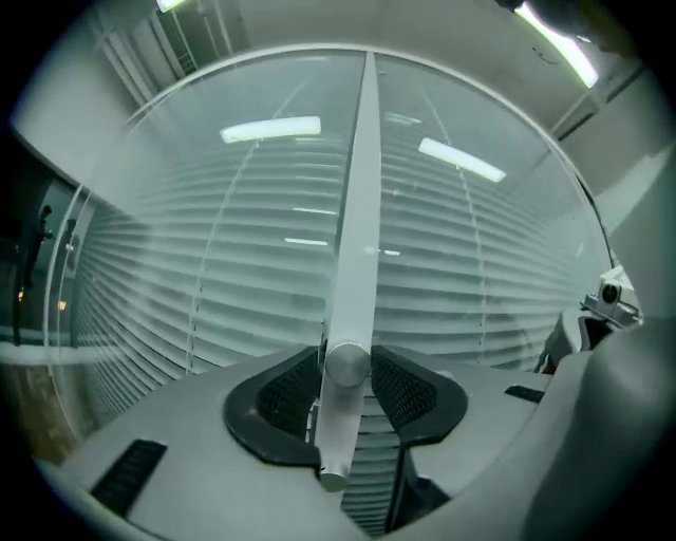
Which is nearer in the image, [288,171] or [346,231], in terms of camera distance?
[346,231]

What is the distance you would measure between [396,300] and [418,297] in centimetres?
2.8

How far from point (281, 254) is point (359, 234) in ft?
0.332

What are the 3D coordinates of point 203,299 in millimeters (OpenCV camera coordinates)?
(-167, 37, 159)

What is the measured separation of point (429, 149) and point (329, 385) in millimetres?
393

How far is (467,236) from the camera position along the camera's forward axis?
0.198 meters

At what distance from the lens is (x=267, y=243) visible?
17.9 cm

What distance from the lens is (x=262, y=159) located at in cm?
21.8

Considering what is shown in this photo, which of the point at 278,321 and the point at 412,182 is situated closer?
the point at 278,321

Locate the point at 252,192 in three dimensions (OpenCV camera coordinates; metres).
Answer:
(-0.125, -0.110, 0.199)

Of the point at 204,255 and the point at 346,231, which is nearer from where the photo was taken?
the point at 346,231

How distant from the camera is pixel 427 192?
0.703ft

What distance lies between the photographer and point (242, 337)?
15.0cm

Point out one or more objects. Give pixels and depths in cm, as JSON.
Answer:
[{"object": "blinds", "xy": [211, 284], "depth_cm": 16.4}, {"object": "white wand", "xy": [359, 210], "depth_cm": 12.1}]

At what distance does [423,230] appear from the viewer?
0.196 metres

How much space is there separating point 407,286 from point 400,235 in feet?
0.218

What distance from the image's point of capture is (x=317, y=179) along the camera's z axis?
206mm

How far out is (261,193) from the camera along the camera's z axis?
19.9cm
